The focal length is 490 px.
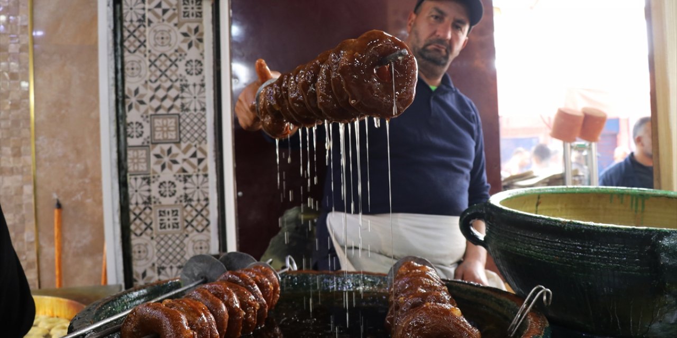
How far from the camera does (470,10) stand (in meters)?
2.26

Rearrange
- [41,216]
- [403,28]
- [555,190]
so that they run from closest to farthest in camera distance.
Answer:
[555,190] < [403,28] < [41,216]

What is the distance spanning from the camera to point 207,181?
2.62m

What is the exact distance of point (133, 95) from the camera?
249 centimetres

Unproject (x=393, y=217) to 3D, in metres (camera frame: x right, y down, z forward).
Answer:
(0.25, 0.22, 2.21)

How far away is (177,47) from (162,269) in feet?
3.83

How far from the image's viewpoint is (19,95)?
3406 millimetres

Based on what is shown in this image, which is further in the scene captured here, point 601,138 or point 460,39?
point 601,138

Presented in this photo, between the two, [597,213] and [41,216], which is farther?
[41,216]

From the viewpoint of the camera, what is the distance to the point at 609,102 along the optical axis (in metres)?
2.96

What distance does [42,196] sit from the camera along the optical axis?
3480 millimetres

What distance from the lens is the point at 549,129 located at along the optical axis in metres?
3.42

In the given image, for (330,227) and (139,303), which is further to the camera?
(330,227)

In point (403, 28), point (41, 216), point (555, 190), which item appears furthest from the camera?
point (41, 216)

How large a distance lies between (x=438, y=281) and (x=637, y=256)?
1.83 feet

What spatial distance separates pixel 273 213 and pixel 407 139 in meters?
0.73

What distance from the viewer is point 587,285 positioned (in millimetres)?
882

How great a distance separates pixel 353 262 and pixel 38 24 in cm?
285

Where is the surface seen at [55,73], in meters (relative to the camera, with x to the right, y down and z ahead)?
(-1.98, -0.67, 3.44)

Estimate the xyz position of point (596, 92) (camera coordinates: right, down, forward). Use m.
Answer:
(1.57, -0.47, 2.98)

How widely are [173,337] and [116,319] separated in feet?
0.73

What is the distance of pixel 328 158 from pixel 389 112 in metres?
1.12

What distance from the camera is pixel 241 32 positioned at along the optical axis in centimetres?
231
